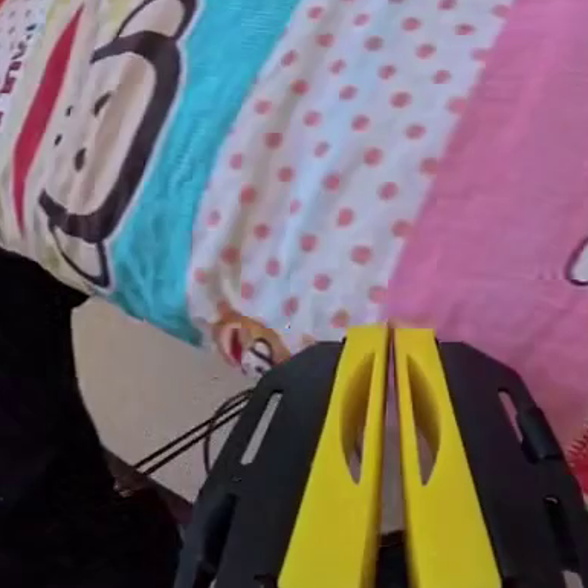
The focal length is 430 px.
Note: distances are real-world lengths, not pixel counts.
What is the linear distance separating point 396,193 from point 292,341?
0.249 feet

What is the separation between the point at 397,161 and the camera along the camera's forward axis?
162 millimetres

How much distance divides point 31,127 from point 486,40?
27.5 cm

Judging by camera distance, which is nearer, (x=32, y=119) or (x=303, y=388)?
(x=303, y=388)

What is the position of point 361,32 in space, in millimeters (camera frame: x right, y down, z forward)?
(25, -118, 174)

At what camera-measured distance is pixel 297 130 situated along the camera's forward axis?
0.18 m

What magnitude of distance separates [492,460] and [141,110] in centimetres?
22.5

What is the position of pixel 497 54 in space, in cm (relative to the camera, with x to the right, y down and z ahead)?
(7.7, -10.1, 14.8)

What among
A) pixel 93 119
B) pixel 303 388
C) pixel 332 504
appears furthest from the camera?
pixel 93 119

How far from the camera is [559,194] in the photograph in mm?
136

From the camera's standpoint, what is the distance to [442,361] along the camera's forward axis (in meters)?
0.10

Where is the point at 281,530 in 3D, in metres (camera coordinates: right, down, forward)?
(-0.003, 0.039, 0.065)

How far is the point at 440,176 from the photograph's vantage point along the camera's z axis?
15.5 cm

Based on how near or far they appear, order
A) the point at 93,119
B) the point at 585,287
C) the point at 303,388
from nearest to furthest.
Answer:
the point at 303,388
the point at 585,287
the point at 93,119

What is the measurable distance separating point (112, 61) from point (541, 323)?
260 mm

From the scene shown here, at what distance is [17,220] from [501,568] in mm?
319

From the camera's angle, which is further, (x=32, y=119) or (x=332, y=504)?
(x=32, y=119)

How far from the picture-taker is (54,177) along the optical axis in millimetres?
242

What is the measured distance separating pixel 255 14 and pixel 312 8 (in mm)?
29

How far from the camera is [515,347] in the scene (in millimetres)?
144

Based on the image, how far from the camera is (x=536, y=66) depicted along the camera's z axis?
141 mm

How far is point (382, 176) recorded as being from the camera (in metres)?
0.16

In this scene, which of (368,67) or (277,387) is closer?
(277,387)
